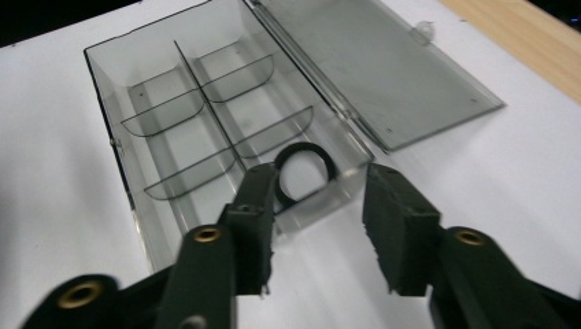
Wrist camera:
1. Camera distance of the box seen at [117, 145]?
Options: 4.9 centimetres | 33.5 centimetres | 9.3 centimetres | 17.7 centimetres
17.7 centimetres
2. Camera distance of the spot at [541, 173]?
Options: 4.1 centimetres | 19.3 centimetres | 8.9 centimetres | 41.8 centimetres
19.3 centimetres
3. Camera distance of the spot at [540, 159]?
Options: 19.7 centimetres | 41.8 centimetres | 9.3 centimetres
19.7 centimetres
